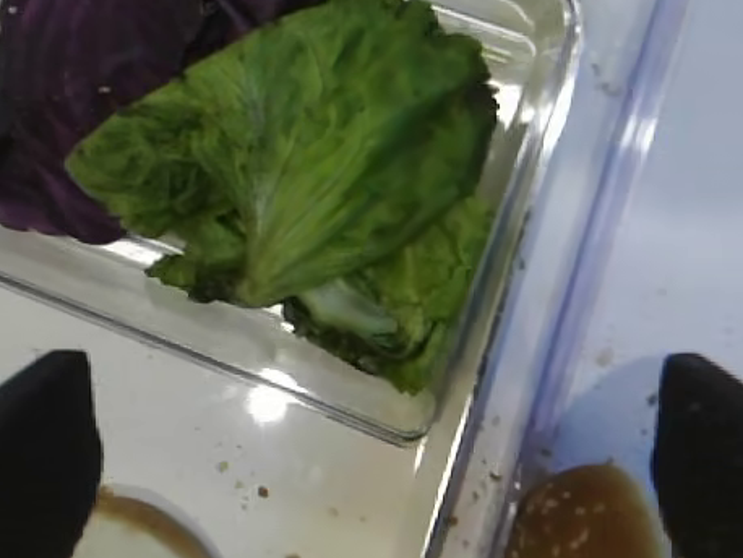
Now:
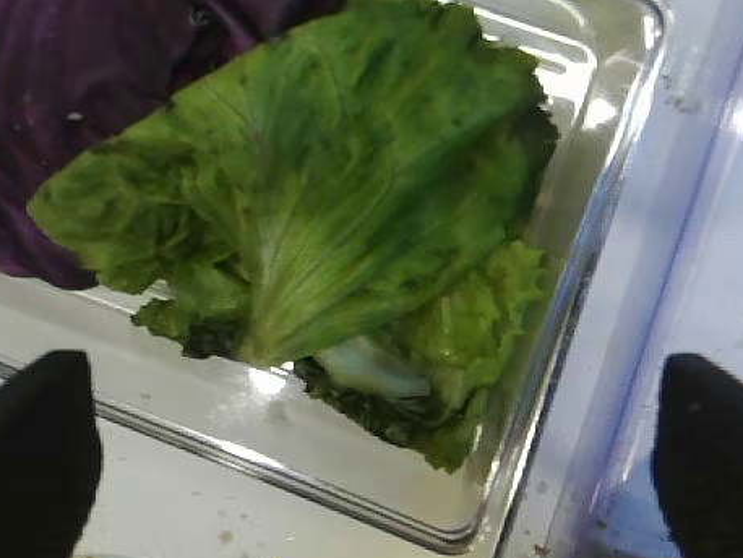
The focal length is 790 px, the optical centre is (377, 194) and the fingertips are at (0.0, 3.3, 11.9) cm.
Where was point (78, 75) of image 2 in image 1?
[108, 57]
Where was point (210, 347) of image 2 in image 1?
[212, 293]
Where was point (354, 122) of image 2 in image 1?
[332, 95]
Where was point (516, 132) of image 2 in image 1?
[466, 104]
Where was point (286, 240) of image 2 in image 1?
[276, 195]
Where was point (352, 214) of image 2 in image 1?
[330, 172]
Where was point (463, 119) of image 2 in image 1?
[421, 91]
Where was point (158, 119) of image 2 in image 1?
[173, 86]
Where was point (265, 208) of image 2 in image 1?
[258, 166]
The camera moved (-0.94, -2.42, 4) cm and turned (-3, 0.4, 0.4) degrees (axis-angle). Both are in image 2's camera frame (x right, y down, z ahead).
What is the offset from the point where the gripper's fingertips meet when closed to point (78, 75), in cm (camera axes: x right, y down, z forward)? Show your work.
Same point in image 1: (108, 57)
Lens distortion: small
With the camera's turn undone = (108, 57) rotated by (3, -0.4, -0.4) degrees = (98, 16)
Shift in y = 16 - 75 = -59 px
Pixels from centre = 16 - 194 = -178 px
Depth = (focal length * move down - pixels from centre * move ahead) / shift = (790 * (-2.42) - (-178) * 4) / (-59) = (-1911.8 - (-712)) / (-59) = -1199.8 / (-59) = 20.3 cm
Right of the camera = (x - centre x) * depth / focal length = (78 - 377) * 20.3 / 790 = -7.7 cm
Down from the camera = (y - centre y) * depth / focal length = (75 - 194) * 20.3 / 790 = -3.1 cm
Offset = (right, down, depth) - fingertips = (-7.7, -3.1, 20.3) - (0.0, 3.3, 11.9) = (-7.7, -6.4, 8.4) cm
Is that point where the fingertips would close? no
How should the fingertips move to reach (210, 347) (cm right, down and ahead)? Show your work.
Same point in image 1: (212, 293)
Lens distortion: small
With the camera's turn undone = (212, 293) rotated by (3, -0.4, -0.4) degrees = (208, 252)
Shift in y = 252 - 347 = -95 px
Pixels from centre = 252 - 194 = 58 px
Depth = (focal length * move down - pixels from centre * move ahead) / shift = (790 * (-2.42) - 58 * 4) / (-95) = (-1911.8 - 232) / (-95) = -2143.8 / (-95) = 22.6 cm
Right of the camera = (x - centre x) * depth / focal length = (210 - 377) * 22.6 / 790 = -4.8 cm
Down from the camera = (y - centre y) * depth / focal length = (347 - 194) * 22.6 / 790 = 4.4 cm
Offset = (right, down, depth) - fingertips = (-4.8, 4.4, 22.6) - (0.0, 3.3, 11.9) = (-4.8, 1.1, 10.7) cm
Is that point where the fingertips would close? no
